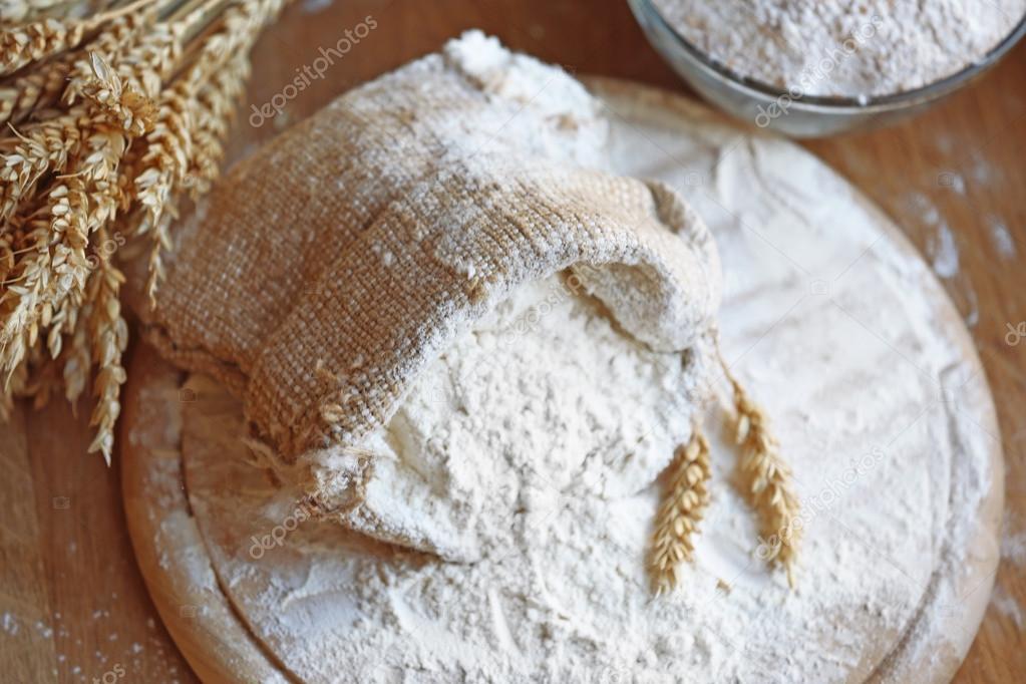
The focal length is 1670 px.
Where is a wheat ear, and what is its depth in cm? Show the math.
Location: (766, 482)
Edges: (725, 367), (793, 587)
Apparent size = sqrt((793 - 725)^2 + (587 - 367)^2) = 230 px
Actual size: about 7.8 cm
Distance = focal length * actual size / apparent size = 1670 * 7.8 / 230 = 56.6 cm
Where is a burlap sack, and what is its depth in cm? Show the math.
Location: (415, 242)
Edges: (148, 328), (666, 189)
Apparent size = sqrt((666 - 148)^2 + (328 - 189)^2) = 536 px
Actual size: about 17.9 cm
Distance = focal length * actual size / apparent size = 1670 * 17.9 / 536 = 55.8 cm
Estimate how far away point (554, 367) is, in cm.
55.0
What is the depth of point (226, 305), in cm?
56.5
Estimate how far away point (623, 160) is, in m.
0.63
